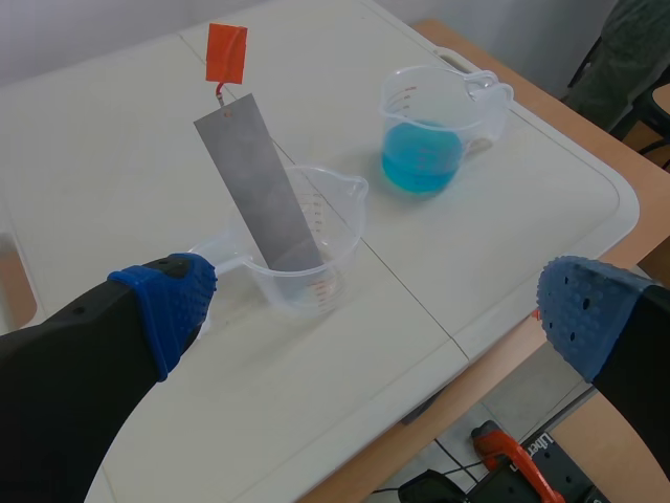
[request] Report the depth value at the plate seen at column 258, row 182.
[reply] 0.291 m
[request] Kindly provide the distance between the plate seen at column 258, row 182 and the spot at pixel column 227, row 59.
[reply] 0.085 m
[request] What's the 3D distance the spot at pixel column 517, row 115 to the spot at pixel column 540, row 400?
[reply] 0.963 m
